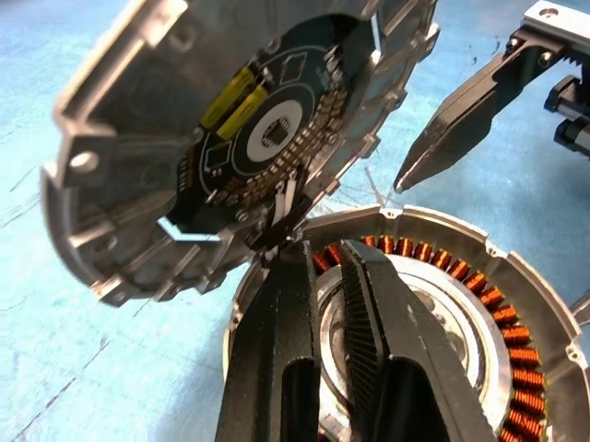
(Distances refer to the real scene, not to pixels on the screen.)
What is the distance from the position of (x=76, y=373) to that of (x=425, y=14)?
148mm

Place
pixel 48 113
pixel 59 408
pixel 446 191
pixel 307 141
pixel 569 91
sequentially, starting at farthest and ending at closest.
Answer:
pixel 48 113 → pixel 446 191 → pixel 569 91 → pixel 59 408 → pixel 307 141

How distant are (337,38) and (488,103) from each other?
9.0 centimetres

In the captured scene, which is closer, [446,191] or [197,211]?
[197,211]

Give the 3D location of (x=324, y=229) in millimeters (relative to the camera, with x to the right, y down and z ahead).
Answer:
(10, 2, 124)

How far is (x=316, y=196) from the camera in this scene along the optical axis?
0.11m

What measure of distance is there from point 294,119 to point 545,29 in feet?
0.38

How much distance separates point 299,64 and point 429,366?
2.33 inches

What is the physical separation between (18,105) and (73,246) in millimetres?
256

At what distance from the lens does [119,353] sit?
12.7cm

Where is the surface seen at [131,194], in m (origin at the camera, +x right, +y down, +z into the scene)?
(-0.025, -0.004, 0.056)

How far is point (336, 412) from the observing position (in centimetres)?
8.4

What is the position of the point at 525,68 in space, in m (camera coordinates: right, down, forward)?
(0.088, -0.060, 0.139)

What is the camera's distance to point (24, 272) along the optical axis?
15.1 cm

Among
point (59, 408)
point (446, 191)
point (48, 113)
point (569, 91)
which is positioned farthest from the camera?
point (48, 113)

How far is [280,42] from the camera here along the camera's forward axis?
0.06 meters

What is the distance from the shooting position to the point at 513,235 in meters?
0.16

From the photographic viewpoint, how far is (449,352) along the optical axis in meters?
0.06

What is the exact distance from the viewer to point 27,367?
124 millimetres

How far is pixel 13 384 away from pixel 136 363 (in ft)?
0.13

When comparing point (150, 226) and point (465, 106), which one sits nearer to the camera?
point (150, 226)

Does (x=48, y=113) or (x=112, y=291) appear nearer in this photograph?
(x=112, y=291)

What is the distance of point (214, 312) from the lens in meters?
0.14
